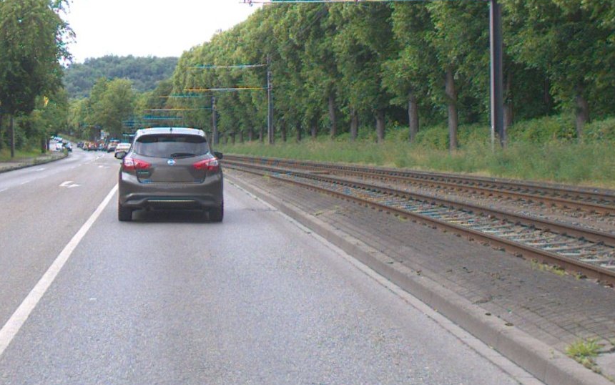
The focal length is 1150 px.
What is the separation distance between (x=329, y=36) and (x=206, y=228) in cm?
5625

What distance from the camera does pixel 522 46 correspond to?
38901 millimetres

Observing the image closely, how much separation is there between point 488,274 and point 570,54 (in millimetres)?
29160

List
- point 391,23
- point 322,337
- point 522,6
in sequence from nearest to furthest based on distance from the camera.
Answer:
point 322,337 → point 522,6 → point 391,23

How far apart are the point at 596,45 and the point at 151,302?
29.0 metres

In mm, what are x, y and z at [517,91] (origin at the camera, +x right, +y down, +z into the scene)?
(8323, -3837, 46818)

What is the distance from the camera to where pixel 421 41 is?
53986 millimetres

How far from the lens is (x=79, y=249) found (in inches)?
556

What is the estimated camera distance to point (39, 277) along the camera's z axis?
37.7 ft

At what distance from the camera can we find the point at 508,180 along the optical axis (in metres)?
30.7

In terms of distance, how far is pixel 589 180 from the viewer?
2843 cm

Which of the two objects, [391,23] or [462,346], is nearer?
[462,346]

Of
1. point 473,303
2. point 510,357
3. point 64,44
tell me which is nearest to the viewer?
point 510,357

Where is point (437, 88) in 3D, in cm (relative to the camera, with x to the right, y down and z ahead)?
(598, -460, 5397)

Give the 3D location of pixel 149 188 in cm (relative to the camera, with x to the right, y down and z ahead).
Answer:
(-249, -5, 1815)

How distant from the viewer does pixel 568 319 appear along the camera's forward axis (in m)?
8.18

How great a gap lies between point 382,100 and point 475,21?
2326cm

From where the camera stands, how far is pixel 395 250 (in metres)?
13.2

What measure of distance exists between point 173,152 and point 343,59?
52.2m

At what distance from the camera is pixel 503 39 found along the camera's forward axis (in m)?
42.8

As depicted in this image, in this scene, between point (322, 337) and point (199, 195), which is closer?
point (322, 337)

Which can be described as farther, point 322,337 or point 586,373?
point 322,337

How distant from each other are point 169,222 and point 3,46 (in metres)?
59.0
